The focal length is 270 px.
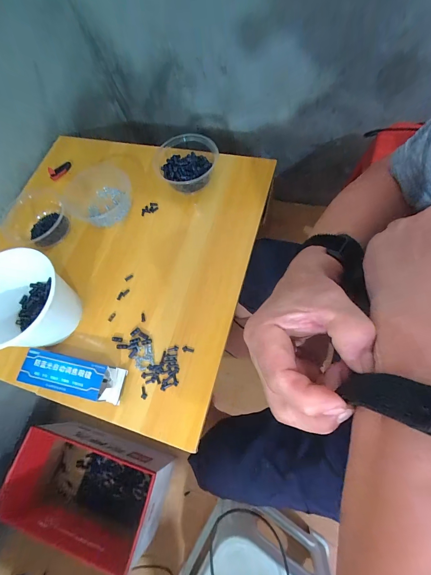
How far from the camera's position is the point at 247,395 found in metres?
0.893

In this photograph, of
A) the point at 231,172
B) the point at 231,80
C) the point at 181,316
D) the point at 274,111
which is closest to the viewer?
the point at 181,316

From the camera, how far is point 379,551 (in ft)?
0.417

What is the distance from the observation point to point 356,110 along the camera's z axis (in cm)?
81.5

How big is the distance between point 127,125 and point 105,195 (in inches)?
19.96

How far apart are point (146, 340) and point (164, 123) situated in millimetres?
798

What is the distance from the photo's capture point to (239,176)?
0.592m

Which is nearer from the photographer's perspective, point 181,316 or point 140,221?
point 181,316

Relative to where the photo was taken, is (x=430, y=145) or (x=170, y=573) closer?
(x=430, y=145)

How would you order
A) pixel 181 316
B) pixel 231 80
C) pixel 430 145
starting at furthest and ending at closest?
pixel 231 80, pixel 181 316, pixel 430 145

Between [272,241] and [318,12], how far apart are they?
0.576m

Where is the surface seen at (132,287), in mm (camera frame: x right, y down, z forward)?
(-160, 0, 522)

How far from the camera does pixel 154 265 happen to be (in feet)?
1.760

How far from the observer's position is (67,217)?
1.917 ft

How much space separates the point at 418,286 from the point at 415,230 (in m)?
0.049

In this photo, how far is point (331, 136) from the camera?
0.855 metres

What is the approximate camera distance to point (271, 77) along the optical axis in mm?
771

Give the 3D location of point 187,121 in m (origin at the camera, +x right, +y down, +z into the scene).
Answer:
(-0.093, -0.556, 0.908)

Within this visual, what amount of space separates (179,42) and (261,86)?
0.349m

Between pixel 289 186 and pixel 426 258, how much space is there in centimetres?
91.9

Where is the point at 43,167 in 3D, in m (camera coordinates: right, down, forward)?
(-0.393, -0.275, 0.619)

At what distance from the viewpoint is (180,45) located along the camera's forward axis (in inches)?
20.79

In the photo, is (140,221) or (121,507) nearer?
(140,221)
